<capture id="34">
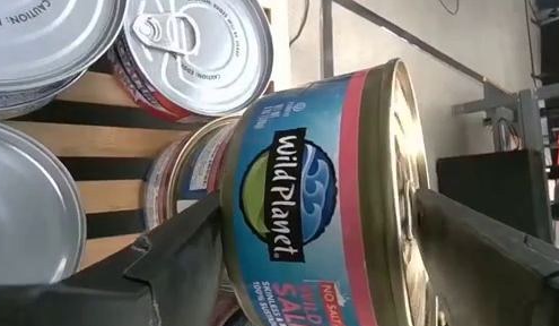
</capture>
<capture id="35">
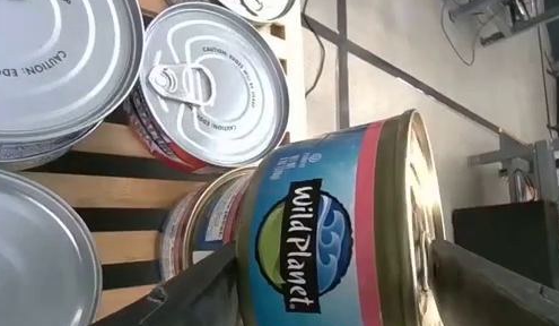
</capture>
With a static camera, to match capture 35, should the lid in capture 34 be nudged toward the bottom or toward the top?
toward the bottom
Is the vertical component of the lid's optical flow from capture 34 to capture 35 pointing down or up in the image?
down
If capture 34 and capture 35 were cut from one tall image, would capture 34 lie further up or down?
down
